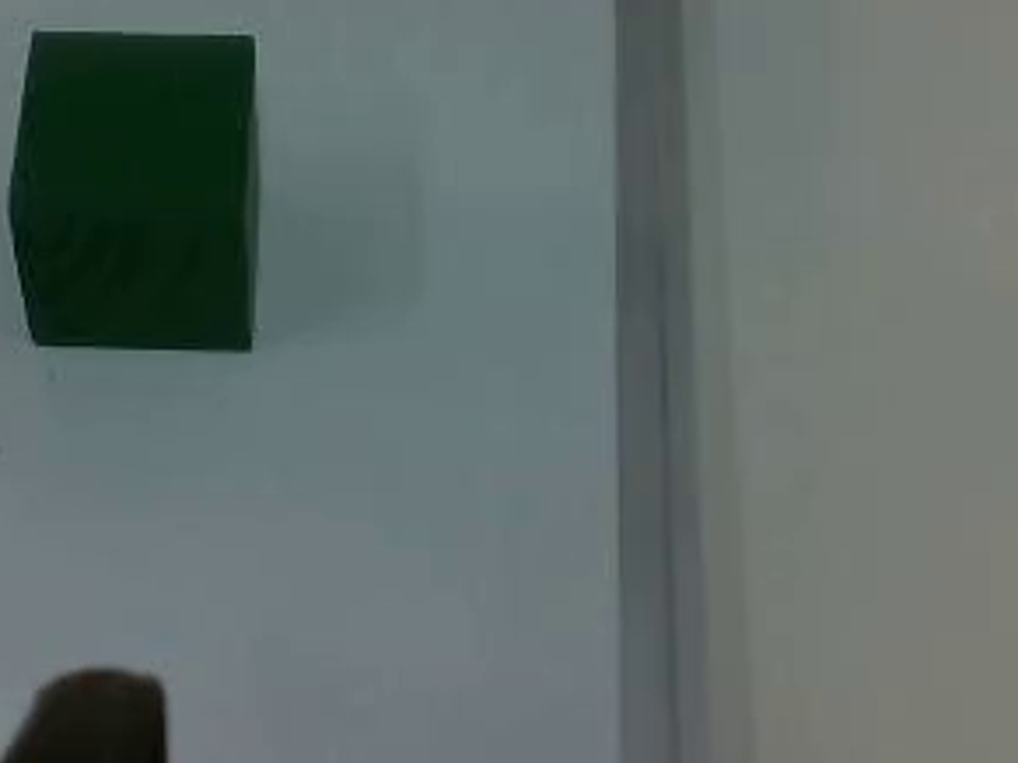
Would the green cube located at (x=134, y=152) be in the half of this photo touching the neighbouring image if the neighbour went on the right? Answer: no
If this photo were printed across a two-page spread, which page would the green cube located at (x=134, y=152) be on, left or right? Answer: left
